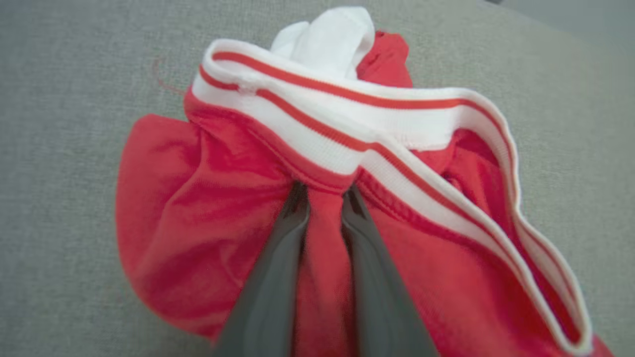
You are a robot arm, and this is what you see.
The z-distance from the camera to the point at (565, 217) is 14.2 centimetres.
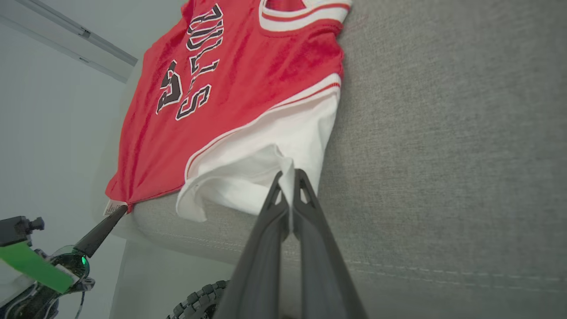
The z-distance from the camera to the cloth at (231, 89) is 21.4 centimetres.
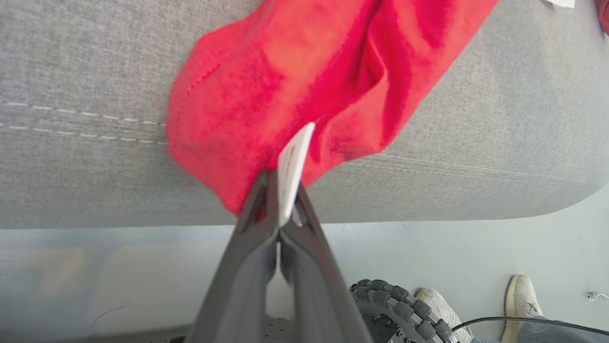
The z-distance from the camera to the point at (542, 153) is 31.4 centimetres.
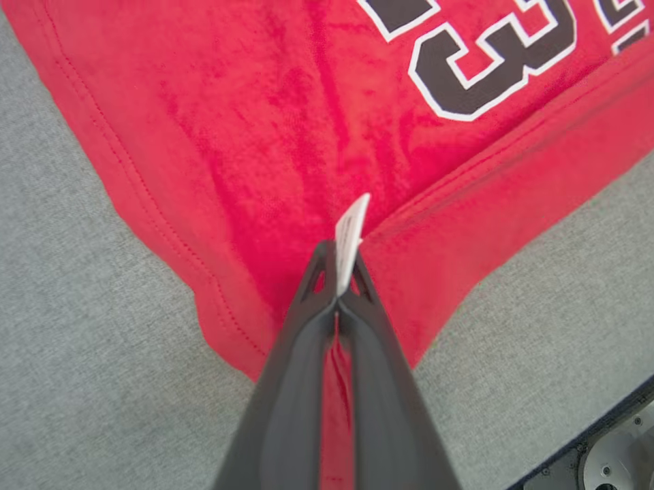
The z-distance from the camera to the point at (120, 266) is 13.1 centimetres.
